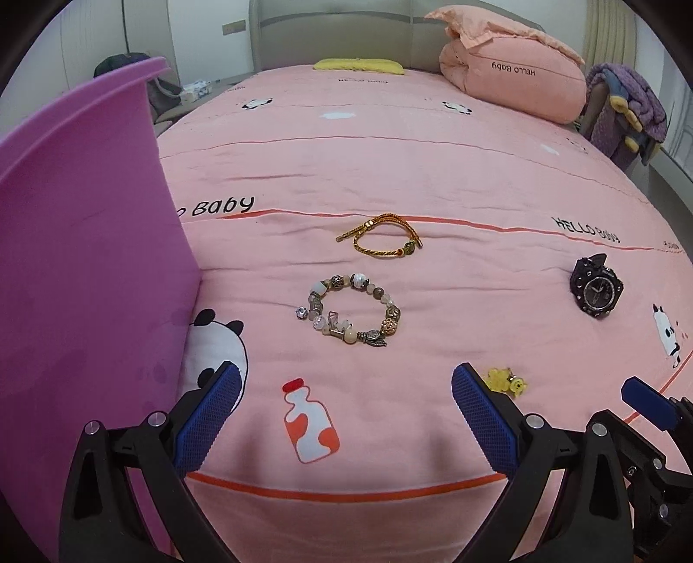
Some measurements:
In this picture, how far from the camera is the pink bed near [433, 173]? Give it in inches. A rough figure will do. 13 inches
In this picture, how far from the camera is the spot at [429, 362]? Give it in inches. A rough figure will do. 7 inches
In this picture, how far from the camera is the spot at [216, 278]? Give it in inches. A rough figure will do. 8 inches
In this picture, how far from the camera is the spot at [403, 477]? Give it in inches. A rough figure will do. 5 inches
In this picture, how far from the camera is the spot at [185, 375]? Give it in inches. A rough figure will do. 6 inches
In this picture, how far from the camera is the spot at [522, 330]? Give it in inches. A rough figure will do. 7 inches
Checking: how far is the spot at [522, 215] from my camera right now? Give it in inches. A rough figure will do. 11 inches
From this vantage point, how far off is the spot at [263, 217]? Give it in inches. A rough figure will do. 10 inches
